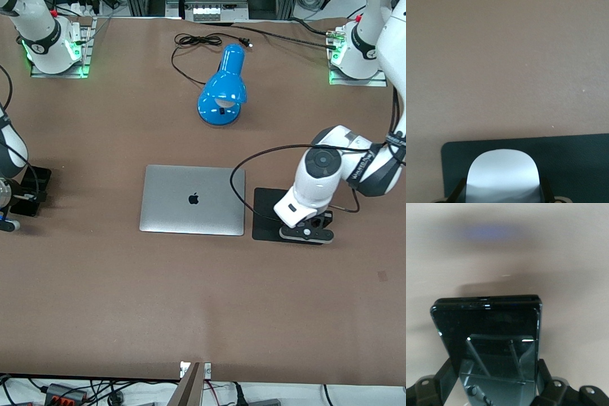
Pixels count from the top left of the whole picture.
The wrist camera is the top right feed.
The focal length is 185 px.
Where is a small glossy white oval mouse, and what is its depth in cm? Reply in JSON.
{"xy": [501, 183], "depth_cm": 14.4}
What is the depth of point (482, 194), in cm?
14.2
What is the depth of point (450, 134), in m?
0.211
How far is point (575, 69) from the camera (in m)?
0.194
